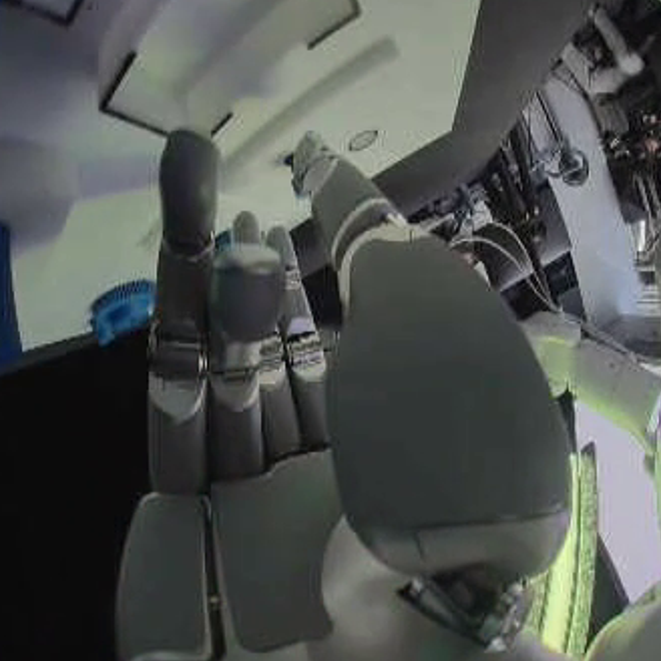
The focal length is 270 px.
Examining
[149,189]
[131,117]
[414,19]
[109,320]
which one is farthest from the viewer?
[109,320]

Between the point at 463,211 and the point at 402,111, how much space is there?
1.304 meters

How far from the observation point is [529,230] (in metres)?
0.501

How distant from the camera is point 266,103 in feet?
0.317

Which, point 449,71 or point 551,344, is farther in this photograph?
point 551,344

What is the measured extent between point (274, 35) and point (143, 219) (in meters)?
0.117

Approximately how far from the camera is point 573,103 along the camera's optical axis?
1518mm

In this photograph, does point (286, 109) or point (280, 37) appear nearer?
point (280, 37)

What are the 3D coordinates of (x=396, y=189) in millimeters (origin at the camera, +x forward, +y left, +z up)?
(349, -92, 157)

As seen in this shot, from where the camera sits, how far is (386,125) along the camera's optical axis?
165mm

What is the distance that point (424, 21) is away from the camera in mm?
84

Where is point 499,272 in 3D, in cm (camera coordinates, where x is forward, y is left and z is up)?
(127.0, -91.2, 23.5)

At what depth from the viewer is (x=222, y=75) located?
61 millimetres

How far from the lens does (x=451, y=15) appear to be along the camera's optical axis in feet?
0.273

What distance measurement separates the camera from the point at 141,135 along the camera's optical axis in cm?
7.8

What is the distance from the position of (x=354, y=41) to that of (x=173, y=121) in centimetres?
7.6

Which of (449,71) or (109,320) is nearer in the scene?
(449,71)

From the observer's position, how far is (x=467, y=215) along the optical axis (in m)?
1.195

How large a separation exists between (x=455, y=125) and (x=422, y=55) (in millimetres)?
140

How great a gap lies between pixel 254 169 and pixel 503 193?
0.619 meters

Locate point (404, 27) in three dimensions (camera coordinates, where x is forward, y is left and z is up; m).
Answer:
(0.085, -0.031, 0.106)

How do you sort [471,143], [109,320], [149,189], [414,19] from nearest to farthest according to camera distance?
[414,19] → [149,189] → [109,320] → [471,143]

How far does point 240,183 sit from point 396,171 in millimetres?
200
